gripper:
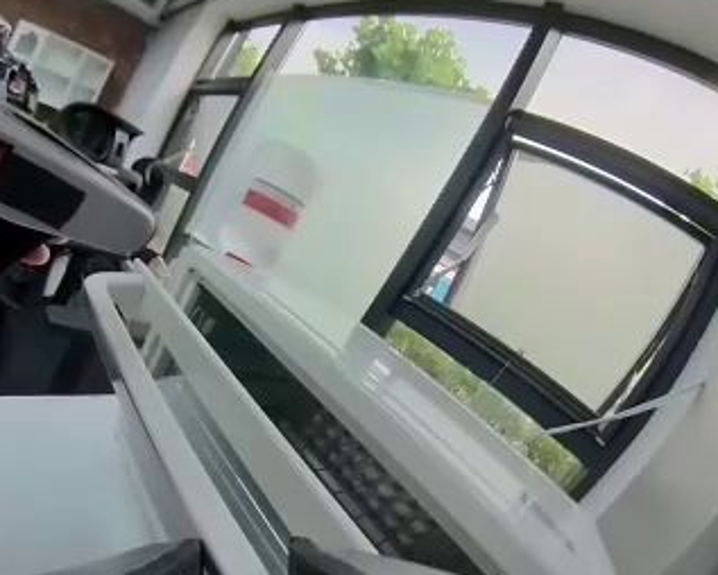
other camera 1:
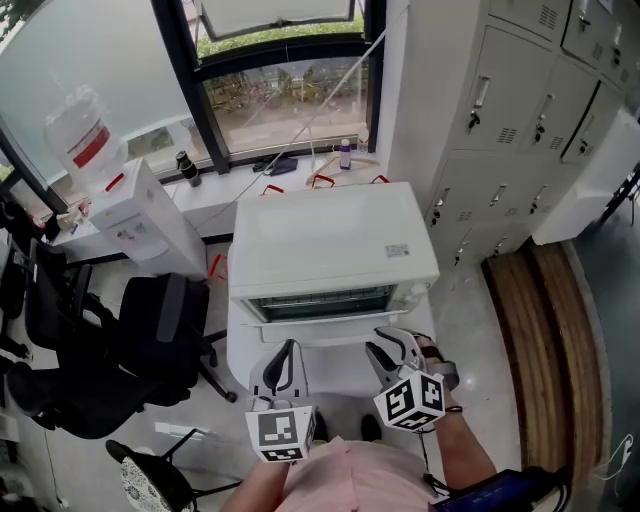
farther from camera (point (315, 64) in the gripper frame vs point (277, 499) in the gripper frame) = point (315, 64) in the gripper frame
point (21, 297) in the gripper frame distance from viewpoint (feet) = 2.7
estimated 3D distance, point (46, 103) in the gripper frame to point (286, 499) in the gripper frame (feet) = 12.9
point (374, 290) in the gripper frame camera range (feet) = 4.8
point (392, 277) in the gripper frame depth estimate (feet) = 4.4
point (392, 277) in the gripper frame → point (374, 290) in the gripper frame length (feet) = 0.5
